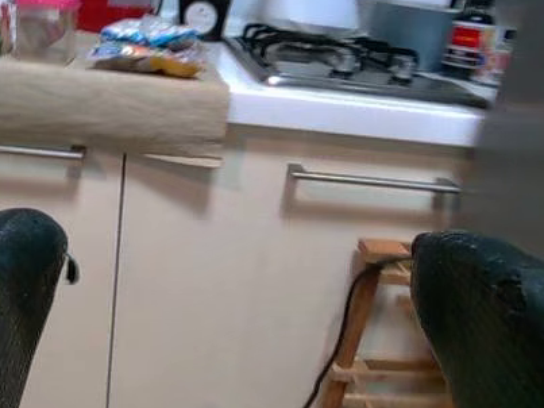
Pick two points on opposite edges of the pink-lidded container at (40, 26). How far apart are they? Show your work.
Physical size ≈ 6.4 cm
Edges: (14, 23), (74, 30)
Apparent size = sqrt((74 - 14)^2 + (30 - 23)^2) = 60 px
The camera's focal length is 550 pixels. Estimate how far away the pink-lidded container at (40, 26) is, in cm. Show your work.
Distance from the camera = focal length * physical size / apparent size = 550 * 6.4 / 60 = 58.7 cm
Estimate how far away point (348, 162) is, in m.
0.640
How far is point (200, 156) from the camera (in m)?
0.605
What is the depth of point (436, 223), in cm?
67.4
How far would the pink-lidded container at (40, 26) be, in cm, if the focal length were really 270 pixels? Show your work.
Distance from the camera = focal length * physical size / apparent size = 270 * 6.4 / 60 = 28.8 cm
